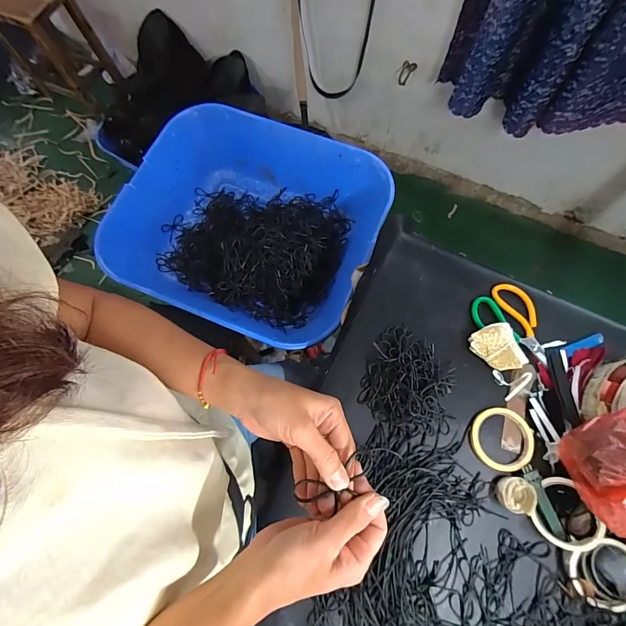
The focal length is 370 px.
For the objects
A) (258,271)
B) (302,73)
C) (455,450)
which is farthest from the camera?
(302,73)

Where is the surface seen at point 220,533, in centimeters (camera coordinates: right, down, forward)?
(-9.2, 21.8, 36.2)

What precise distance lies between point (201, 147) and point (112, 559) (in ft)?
3.18

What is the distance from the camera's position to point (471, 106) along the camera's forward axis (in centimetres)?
108.8

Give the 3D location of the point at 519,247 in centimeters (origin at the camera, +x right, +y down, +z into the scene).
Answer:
(87.1, -27.8, 154.3)

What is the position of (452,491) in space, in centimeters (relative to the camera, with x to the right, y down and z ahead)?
(21.3, 27.3, 55.9)

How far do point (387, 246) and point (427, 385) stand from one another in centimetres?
29.1

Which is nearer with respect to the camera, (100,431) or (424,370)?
(100,431)

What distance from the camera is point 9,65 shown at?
1.70 m

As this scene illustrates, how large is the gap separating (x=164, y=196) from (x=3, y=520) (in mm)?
921

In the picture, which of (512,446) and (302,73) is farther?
(302,73)

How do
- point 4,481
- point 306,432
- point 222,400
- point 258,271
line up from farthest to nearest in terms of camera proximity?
point 258,271
point 222,400
point 306,432
point 4,481

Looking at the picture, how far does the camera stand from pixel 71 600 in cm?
19.0

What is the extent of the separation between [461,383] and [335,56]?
1.29m

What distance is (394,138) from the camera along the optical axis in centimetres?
149.9

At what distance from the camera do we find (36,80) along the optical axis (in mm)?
1719

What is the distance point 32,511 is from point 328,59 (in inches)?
62.20

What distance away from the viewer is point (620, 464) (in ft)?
1.50

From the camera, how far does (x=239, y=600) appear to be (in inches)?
10.05

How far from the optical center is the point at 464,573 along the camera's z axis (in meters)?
0.53

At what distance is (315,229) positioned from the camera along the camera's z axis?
3.085 feet

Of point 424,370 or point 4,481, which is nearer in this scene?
point 4,481

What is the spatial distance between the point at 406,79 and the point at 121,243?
3.508 feet
